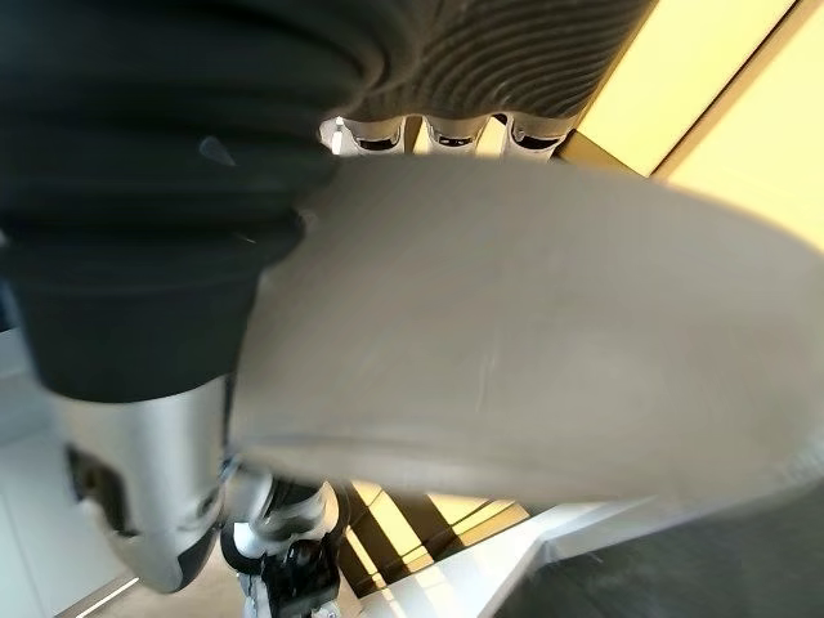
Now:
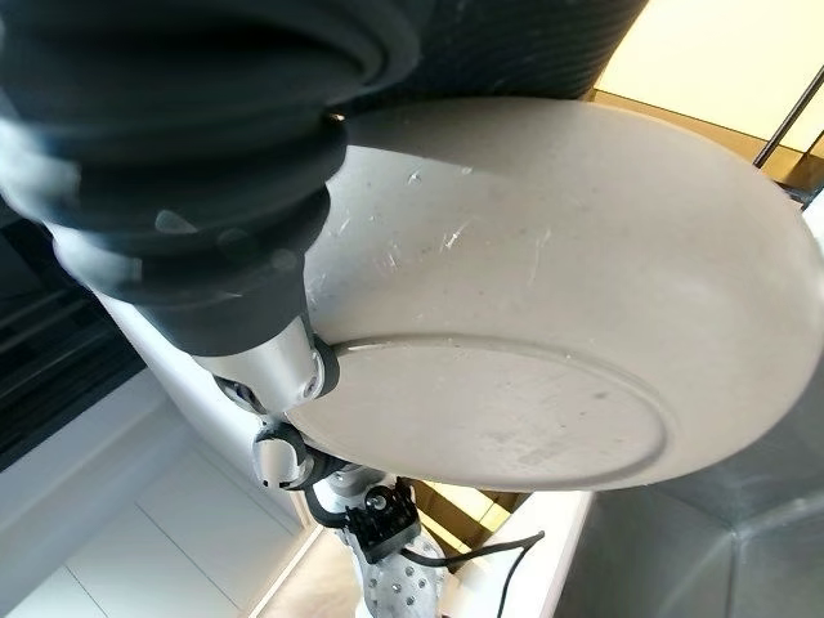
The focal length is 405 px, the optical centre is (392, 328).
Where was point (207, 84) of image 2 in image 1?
on the gripper
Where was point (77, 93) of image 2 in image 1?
on the gripper
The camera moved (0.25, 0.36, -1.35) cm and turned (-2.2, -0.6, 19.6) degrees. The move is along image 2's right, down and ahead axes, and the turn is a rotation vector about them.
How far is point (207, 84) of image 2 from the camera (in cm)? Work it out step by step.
Same point in image 1: it moves with the camera, so can't triangulate
Depth ≈ 5.0 cm
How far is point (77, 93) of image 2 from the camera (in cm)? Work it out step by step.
Same point in image 1: it moves with the camera, so can't triangulate
Depth ≈ 4.8 cm
